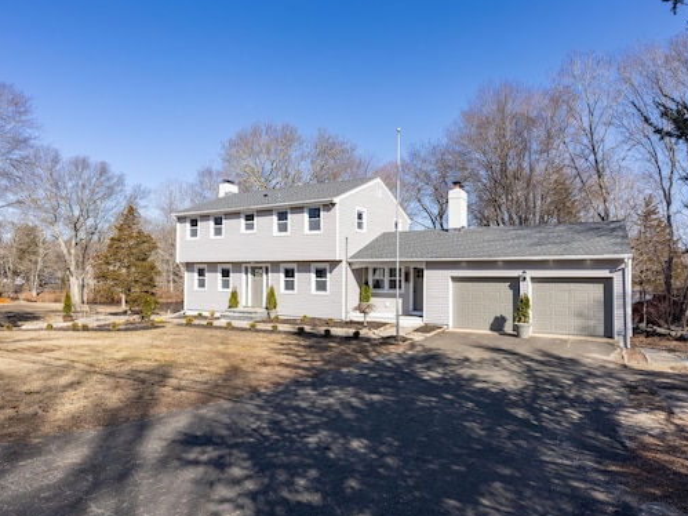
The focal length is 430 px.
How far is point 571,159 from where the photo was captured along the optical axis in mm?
24909

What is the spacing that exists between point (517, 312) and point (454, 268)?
3111 millimetres

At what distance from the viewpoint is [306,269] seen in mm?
20481

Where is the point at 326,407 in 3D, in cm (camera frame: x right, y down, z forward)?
(-29, 250, 723)

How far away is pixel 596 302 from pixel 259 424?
12424 millimetres

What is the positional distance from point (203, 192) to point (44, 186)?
11.9 m

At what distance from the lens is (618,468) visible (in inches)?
184

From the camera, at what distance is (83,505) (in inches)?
158

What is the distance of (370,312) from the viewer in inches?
748

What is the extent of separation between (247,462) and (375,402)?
3.07 meters

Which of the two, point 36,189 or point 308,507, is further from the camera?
point 36,189

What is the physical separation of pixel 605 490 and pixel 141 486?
4646 millimetres

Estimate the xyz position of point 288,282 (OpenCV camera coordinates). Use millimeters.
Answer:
(-2616, 1173, 21108)

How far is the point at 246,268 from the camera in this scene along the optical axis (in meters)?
22.4

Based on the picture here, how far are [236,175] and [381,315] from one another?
74.4 feet

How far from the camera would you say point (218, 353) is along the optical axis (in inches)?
476

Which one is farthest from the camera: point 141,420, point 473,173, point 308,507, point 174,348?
point 473,173

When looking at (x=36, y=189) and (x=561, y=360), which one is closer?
(x=561, y=360)

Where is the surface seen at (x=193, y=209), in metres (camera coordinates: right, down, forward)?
(-8.02, -2.62, 23.96)

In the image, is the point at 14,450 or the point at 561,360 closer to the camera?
the point at 14,450

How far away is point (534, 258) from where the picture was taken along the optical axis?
14762 millimetres

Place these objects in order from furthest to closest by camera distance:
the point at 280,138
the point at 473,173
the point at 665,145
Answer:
1. the point at 280,138
2. the point at 473,173
3. the point at 665,145

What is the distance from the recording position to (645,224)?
20645mm
